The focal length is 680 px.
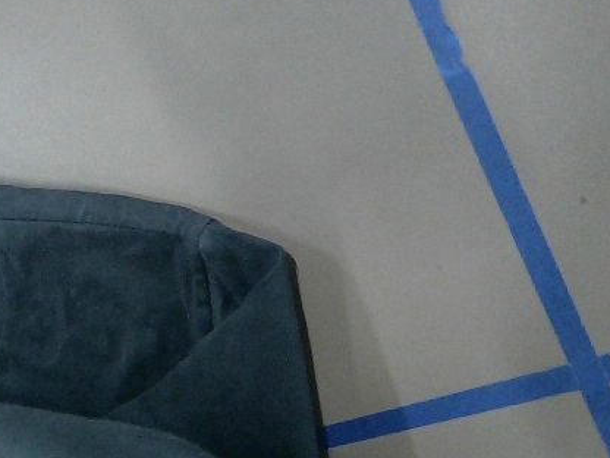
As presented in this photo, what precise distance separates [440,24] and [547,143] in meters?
0.06

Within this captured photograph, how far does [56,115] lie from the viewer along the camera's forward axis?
0.32m

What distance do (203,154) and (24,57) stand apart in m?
0.11

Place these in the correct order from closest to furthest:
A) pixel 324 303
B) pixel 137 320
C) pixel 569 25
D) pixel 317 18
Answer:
pixel 569 25, pixel 317 18, pixel 324 303, pixel 137 320

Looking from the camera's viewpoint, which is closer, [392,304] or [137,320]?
[392,304]

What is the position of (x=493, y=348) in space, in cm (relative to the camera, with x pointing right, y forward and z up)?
(6.9, 25.4, -4.4)

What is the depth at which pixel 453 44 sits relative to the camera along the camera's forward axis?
239 mm

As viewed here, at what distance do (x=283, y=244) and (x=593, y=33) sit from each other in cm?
13.6

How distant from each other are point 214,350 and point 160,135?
97mm

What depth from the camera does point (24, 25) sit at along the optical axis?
314 mm

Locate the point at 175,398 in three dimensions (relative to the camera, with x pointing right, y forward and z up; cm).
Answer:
(-6.0, 31.3, -7.9)

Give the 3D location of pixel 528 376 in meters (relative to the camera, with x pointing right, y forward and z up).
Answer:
(0.080, 0.251, -0.053)

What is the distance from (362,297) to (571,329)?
0.08m

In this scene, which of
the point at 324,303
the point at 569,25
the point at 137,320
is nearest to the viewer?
the point at 569,25

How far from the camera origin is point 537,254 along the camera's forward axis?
24.2 cm

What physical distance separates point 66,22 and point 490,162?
0.650 feet

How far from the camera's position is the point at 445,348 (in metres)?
0.26

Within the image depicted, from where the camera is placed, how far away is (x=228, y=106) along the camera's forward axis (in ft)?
0.92

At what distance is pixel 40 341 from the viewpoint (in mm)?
341

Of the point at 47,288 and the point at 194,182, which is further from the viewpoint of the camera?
the point at 47,288

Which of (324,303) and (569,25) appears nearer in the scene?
(569,25)

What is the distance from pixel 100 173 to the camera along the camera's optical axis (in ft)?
1.02

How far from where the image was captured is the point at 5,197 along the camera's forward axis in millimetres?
328
